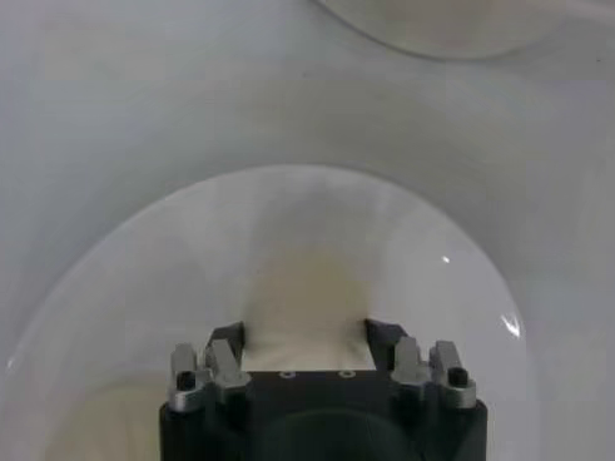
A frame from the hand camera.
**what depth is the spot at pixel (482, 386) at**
About 26.4 cm.

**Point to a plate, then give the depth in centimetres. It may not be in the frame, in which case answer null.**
(110, 301), 20.5 cm

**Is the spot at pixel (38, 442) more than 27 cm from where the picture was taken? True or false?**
False.

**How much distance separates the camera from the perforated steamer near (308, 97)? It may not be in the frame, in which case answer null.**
null

